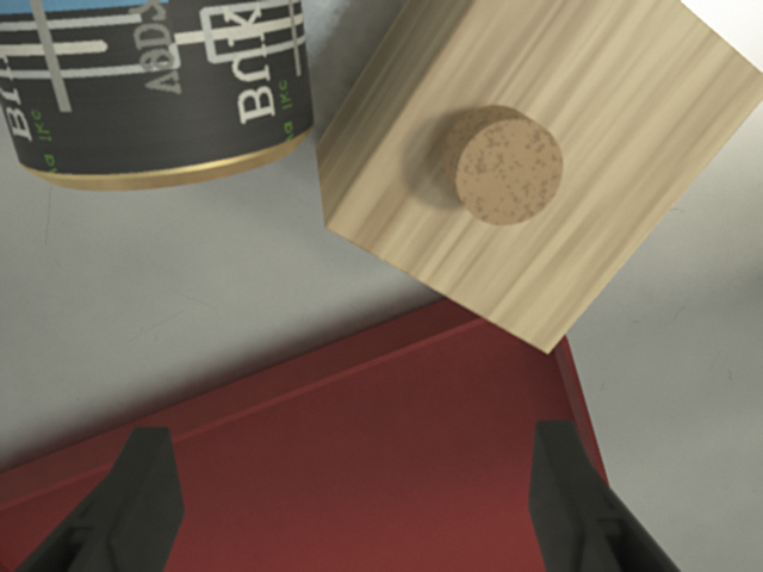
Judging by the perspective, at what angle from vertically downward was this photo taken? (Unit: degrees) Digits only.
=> 27
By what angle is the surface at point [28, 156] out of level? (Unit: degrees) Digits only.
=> 49
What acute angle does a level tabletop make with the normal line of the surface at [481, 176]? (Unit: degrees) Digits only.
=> 90
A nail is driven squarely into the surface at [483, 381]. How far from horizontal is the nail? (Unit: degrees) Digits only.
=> 90
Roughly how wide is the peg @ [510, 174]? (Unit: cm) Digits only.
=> 2.2
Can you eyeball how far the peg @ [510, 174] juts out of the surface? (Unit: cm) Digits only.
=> 1.4
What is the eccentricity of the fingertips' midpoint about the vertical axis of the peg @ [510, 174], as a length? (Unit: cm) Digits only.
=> 5.5
